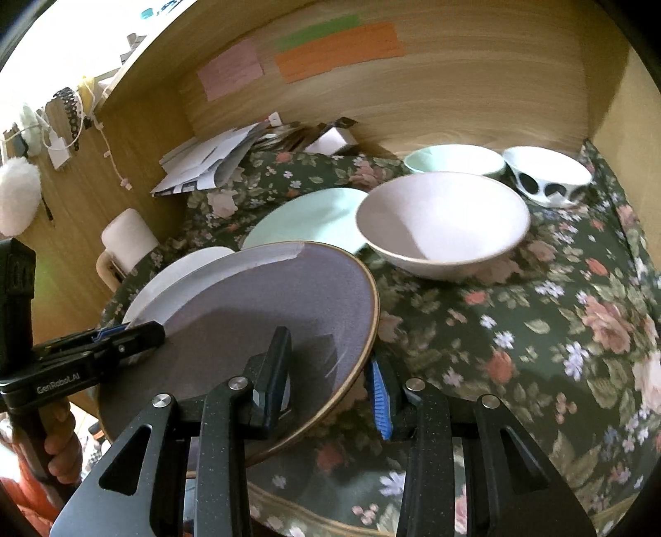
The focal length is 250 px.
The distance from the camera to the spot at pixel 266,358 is 3.7in.
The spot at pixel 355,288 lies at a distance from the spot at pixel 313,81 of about 15.2in.
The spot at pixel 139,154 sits 14.1in from the camera.
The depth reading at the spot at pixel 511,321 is 5.8in.
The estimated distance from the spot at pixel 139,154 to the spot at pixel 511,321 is 23.5in.
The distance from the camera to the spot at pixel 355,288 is 5.3in.
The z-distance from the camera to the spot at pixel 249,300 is 6.7in.
